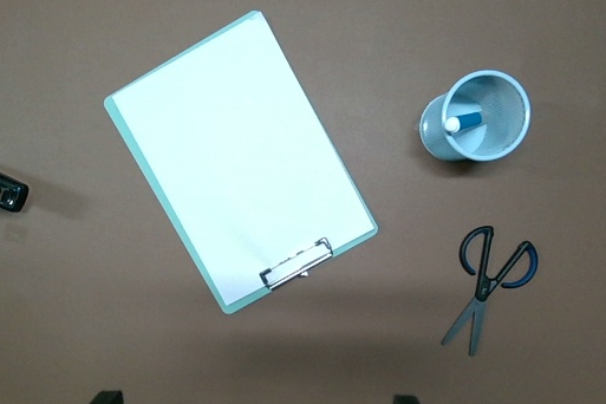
| width across the clipboard | 22.0 cm |
| the blue cup/the clipboard farther from lens | The clipboard |
| the clipboard major axis length | 31.0 cm |
